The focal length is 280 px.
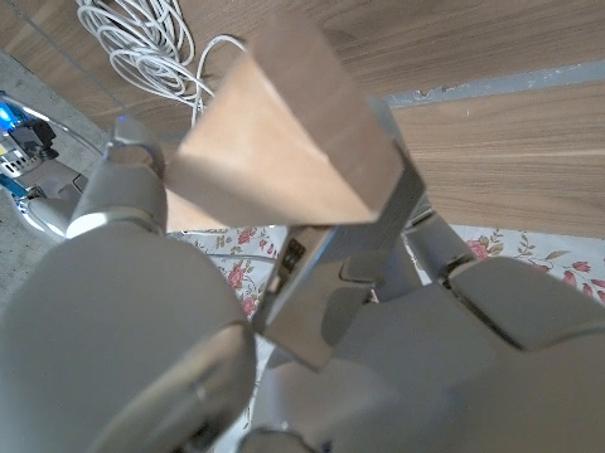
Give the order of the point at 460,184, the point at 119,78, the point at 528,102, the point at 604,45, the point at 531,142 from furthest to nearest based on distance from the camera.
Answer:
the point at 119,78 → the point at 460,184 → the point at 531,142 → the point at 528,102 → the point at 604,45

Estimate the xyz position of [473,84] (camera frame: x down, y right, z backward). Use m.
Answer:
(-0.140, 0.184, -0.294)

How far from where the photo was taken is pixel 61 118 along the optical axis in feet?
2.515

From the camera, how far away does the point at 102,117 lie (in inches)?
30.13

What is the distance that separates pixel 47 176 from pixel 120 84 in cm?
30.4

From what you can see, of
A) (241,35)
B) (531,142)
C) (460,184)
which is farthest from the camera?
(460,184)

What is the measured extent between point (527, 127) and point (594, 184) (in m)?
0.117

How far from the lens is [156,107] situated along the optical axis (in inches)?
23.95

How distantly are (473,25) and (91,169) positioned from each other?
3.093ft

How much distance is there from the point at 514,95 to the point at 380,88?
14.4 cm

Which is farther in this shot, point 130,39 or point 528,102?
point 130,39

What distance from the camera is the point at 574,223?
38.3cm

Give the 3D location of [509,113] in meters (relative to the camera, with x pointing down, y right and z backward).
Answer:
(-0.115, 0.231, -0.301)

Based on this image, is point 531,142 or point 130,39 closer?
point 531,142

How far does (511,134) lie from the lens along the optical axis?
31.9 cm

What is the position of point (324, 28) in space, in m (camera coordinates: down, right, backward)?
(-0.202, 0.026, -0.315)

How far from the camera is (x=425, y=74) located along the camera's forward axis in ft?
1.010

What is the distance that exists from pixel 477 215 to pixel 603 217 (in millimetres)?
151

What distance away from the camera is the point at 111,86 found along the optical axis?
0.614 m

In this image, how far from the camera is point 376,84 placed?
13.57 inches

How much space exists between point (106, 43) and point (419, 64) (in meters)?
0.506

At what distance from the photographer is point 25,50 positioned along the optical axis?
2.117ft

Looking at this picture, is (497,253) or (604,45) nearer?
(604,45)
